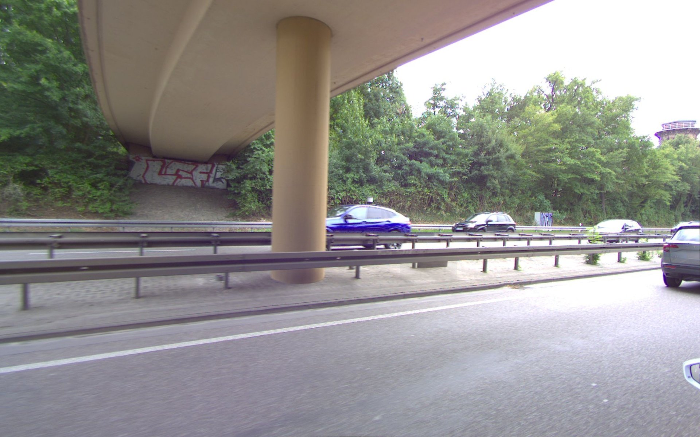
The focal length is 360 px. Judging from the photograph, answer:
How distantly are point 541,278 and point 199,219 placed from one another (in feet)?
62.5

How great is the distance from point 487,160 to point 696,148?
189 ft

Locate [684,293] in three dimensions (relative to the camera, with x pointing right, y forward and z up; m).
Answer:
(7.15, 7.73, -1.49)

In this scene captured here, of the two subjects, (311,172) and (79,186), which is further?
(79,186)

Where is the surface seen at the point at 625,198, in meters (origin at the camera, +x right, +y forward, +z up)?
(37.96, 49.87, 3.02)

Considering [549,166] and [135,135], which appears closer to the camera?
[135,135]

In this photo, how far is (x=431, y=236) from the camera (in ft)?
34.4

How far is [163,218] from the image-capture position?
17.6m

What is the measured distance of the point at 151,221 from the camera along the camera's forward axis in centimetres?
1737

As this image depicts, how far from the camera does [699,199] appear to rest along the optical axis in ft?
217

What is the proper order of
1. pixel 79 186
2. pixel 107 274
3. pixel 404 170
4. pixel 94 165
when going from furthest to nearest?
pixel 404 170
pixel 94 165
pixel 79 186
pixel 107 274

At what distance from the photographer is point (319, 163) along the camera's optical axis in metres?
7.04

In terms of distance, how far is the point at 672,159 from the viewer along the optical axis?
56.1 m

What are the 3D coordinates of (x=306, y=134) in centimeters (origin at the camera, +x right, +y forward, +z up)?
(-87, 680, 158)

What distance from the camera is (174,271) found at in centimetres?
552

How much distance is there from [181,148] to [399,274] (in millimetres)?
19291

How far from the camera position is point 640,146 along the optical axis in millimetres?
43499

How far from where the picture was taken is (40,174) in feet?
62.2

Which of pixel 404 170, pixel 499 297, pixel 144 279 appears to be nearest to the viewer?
pixel 144 279

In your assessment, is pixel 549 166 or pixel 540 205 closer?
pixel 549 166

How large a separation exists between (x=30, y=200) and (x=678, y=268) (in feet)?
85.5

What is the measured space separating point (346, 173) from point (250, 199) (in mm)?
7379

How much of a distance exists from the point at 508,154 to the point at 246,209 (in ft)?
78.6
